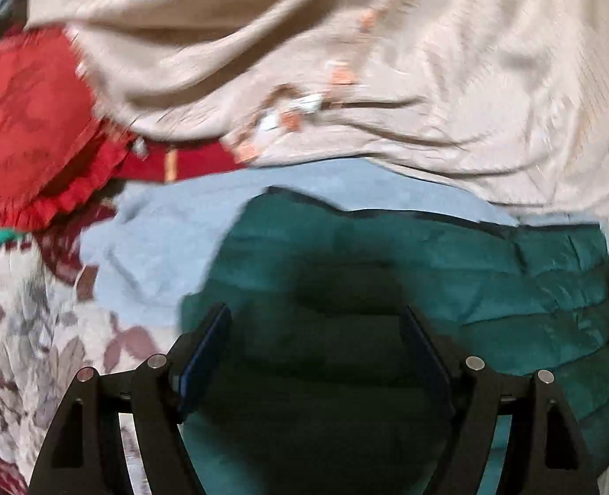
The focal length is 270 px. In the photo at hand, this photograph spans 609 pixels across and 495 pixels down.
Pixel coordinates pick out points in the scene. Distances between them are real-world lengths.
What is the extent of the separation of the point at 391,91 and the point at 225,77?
0.639ft

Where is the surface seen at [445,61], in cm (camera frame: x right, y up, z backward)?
(17.3, 23.2, -24.4)

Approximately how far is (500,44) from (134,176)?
54.5 cm

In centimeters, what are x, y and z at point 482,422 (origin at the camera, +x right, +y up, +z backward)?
(4.3, -4.3, -4.5)

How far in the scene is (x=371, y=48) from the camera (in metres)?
0.24

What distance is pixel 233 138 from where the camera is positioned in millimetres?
283

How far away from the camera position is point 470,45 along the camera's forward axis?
0.23 m

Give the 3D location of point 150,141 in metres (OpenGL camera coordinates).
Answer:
(-0.208, 0.140, -0.301)

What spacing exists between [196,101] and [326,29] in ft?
0.60

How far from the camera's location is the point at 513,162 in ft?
0.85

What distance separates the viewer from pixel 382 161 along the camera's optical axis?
28.2 centimetres

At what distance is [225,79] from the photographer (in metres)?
0.27

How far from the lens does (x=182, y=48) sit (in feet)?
0.80

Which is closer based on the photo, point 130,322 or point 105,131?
point 130,322

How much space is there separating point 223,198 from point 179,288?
0.10 metres

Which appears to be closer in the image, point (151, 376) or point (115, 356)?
point (151, 376)

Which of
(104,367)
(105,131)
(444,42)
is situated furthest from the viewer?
(105,131)

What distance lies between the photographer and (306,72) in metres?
0.26

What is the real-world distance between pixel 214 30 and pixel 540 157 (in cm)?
46.3

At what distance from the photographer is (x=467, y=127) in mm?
267

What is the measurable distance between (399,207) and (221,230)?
0.616 ft

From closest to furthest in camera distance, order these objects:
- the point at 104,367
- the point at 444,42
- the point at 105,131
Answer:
the point at 104,367
the point at 444,42
the point at 105,131

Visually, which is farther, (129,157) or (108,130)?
(129,157)
